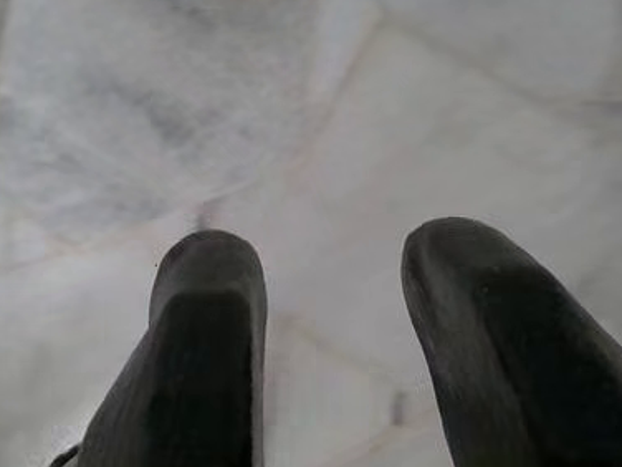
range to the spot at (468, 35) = 677 mm.
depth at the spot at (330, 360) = 652 mm.
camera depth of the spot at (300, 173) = 661 mm.
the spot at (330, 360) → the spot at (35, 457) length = 305 mm.
